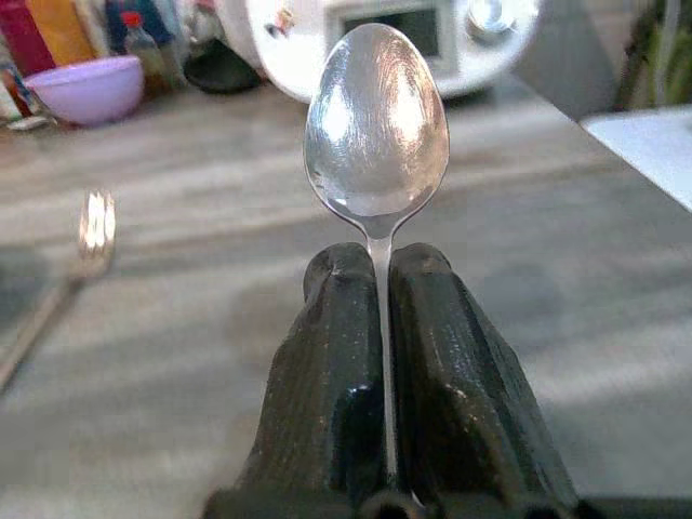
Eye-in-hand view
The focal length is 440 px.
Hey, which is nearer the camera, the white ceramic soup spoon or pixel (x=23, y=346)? not in view
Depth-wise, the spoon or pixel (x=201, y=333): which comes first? the spoon
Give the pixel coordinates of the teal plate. teal plate not found
